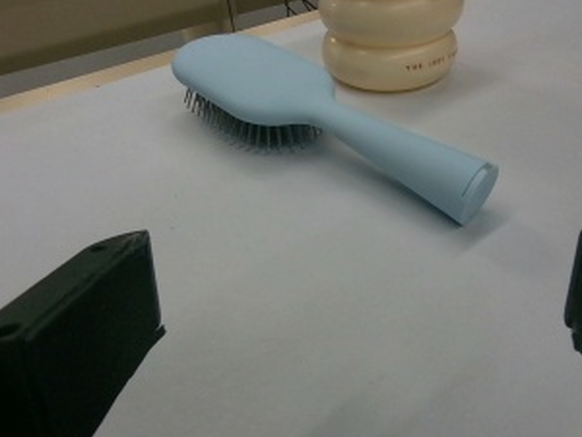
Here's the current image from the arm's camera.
Compute the depth of the hairbrush located at 324,127 in camera coordinates. Give it in inches. Leave out the unit.

9.3

Looking at this photo, is the pot located at 392,33 or pixel 336,344 farther from where the picture was taken?

pot located at 392,33

i need the depth for pixel 171,228
Give it in inches. Leave out the unit.

8.7

Distance of the hairbrush located at 324,127 relative to the pot located at 392,33? Give it in inches. Leave out the unit.

3.6

